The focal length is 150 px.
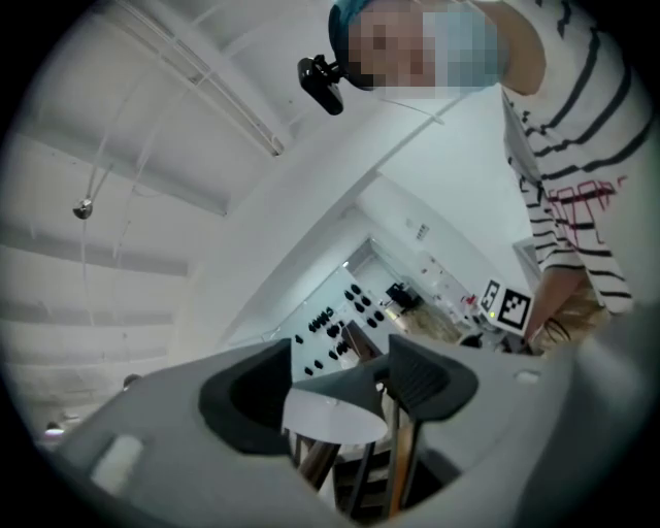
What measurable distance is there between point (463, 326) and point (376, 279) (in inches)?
144.36

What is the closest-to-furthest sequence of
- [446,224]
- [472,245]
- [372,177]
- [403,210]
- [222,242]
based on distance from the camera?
[472,245] → [446,224] → [372,177] → [403,210] → [222,242]

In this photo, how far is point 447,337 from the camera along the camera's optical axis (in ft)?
7.25

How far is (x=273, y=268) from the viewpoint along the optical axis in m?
1.61

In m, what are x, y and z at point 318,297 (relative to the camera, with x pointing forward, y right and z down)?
(3.605, -0.428, 0.851)

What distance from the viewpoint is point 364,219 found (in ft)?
11.61

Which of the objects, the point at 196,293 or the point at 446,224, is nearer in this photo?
the point at 446,224

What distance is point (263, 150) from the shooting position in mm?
1687

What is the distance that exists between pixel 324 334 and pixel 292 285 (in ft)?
4.72

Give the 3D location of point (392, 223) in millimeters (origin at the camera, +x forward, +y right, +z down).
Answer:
(2580, 973, -667)

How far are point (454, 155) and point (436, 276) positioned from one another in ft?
5.48

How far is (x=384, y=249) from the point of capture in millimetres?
3320

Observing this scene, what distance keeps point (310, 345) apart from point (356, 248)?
257.5 cm

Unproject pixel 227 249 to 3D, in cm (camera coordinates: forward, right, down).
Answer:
(204.7, -162.5, -18.7)

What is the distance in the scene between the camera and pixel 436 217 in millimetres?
1294

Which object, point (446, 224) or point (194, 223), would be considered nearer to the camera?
point (446, 224)

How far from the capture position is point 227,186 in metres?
1.95

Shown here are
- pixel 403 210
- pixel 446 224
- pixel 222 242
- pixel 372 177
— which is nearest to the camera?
pixel 446 224

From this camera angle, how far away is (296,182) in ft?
5.67

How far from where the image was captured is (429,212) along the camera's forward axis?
1347 millimetres

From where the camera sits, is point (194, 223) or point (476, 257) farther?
point (194, 223)

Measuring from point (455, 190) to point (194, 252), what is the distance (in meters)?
3.91

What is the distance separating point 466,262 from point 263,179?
2.82m
